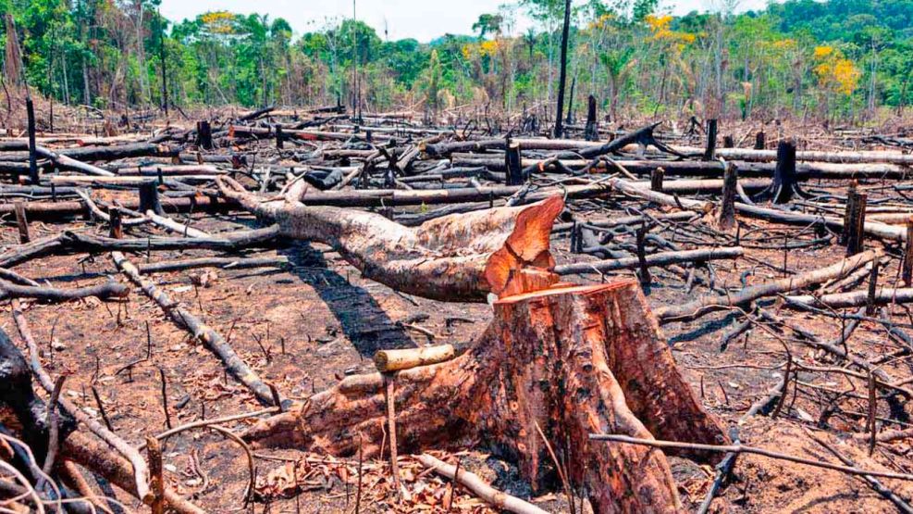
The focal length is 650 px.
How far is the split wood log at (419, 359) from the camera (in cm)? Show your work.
Endpoints: (374, 362), (454, 354)
True size ≈ 38.1 cm
Size in the image = sqrt((454 - 374)^2 + (362 - 354)^2) = 80 px
Depth = focal length * true size / size in the image = 650 * 38.1 / 80 = 309.6 cm
